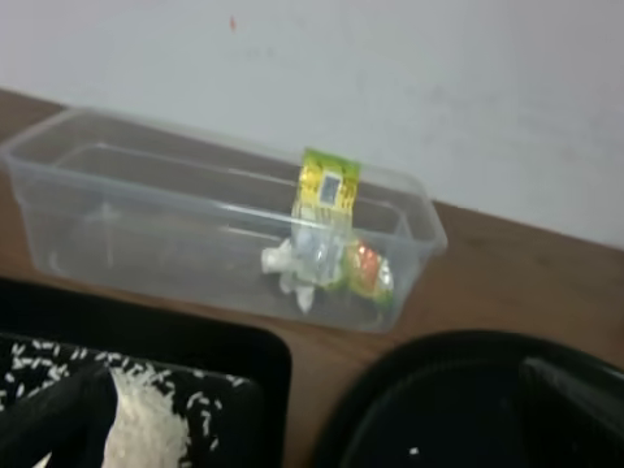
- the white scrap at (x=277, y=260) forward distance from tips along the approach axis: 20 centimeters
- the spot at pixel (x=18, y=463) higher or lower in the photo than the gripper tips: lower
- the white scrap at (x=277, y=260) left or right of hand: left
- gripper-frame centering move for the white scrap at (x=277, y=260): 3 centimeters left and 8 centimeters down
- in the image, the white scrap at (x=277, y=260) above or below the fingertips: above
